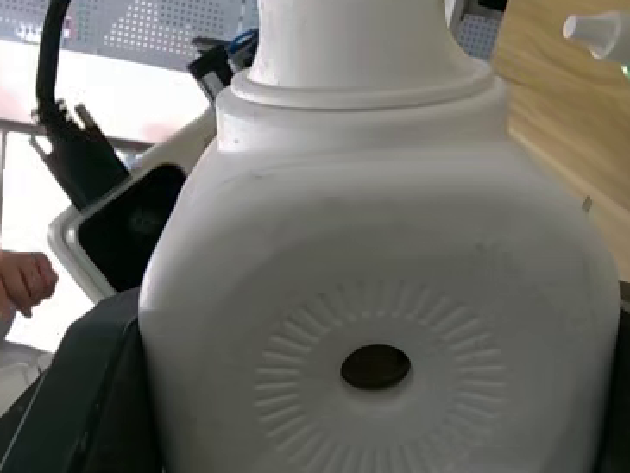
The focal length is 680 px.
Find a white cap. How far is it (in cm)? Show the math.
Position in the image: (615, 35)
Opposite edges: (606, 12), (606, 59)
Span in pixels = 59 - 12 = 47 px
True span ≈ 2.5 cm
Distance from the camera = focal length * true span / span in pixels = 680 * 2.5 / 47 = 36.2 cm
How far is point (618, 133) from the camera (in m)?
0.448
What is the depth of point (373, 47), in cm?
7.5
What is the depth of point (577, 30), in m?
0.374
